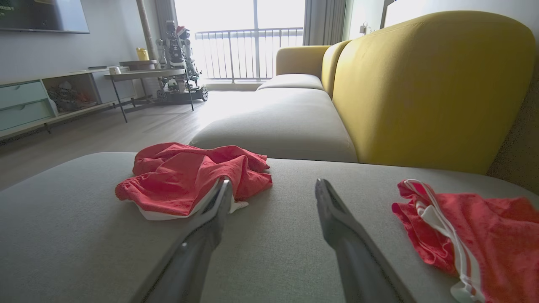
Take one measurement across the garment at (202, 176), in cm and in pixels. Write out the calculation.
Real size ~ 22.9 cm
Edge pixels: (116, 186), (263, 170)
Size in the image = sqrt((263 - 116)**2 + (186 - 170)**2) = 148 px
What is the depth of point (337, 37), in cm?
300.1
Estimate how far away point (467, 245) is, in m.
0.20
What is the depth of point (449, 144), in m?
0.48
